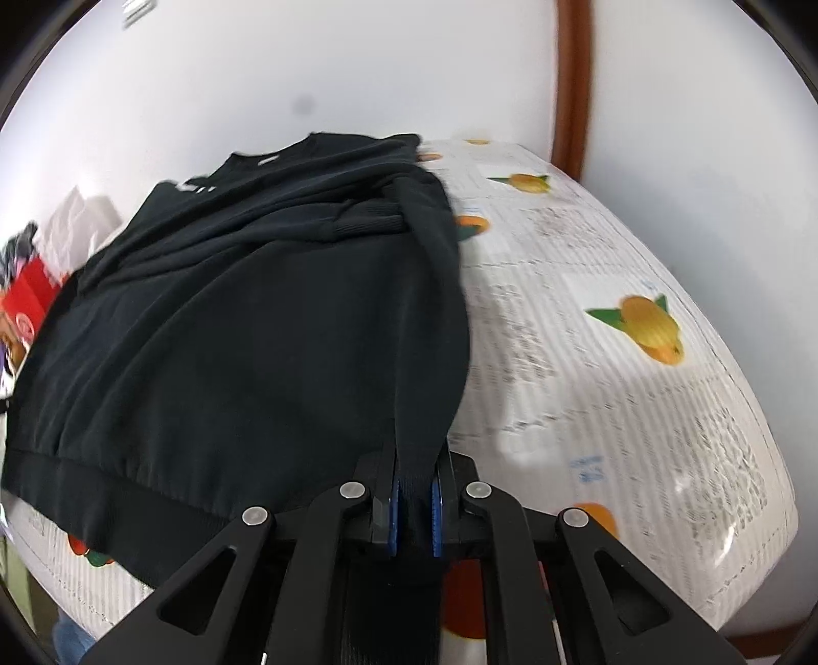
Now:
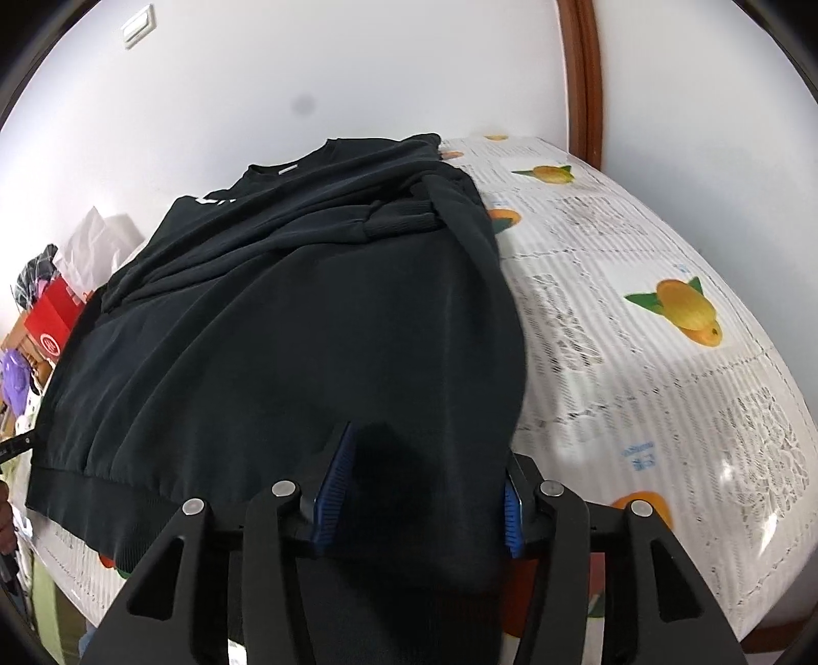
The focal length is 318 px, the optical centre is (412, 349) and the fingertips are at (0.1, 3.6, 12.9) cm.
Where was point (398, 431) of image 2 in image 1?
[348, 428]
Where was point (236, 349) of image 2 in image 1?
[206, 342]
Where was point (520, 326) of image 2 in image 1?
[470, 335]
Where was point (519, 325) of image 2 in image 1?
[468, 334]
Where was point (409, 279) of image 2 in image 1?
[372, 283]
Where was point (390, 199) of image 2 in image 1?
[362, 198]
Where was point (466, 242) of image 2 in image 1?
[428, 247]
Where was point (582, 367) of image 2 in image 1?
[535, 378]
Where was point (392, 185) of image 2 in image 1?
[366, 185]
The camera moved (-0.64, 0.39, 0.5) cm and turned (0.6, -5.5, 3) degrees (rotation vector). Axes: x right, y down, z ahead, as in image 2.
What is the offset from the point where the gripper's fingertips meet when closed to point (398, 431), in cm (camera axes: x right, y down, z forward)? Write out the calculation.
In image 1: (348, 428)
Lens distortion: too large to triangulate
Estimated depth ≈ 11.8 cm
Right of the camera = (x - centre x) × depth / focal length = (398 - 412) × 11.8 / 318 = -0.5 cm
Down from the camera = (y - centre y) × depth / focal length = (431 - 349) × 11.8 / 318 = 3.0 cm
From the fingertips = (right, down, depth) - fingertips = (-0.5, 3.0, 11.8) - (0.1, 3.6, 12.9) = (-0.6, -0.6, -1.1) cm
Would the fingertips close on that exact spot? yes
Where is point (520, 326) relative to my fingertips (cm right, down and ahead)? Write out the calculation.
In image 1: (470, 335)
Lens distortion: too large to triangulate
Estimated depth ≈ 13.6 cm
Right of the camera ≈ 4.8 cm
Down from the camera ≈ -1.0 cm
From the fingertips = (right, down, depth) - fingertips = (4.8, -1.0, 13.6) - (0.1, 3.6, 12.9) = (4.7, -4.6, 0.7) cm
Would the fingertips close on that exact spot? no
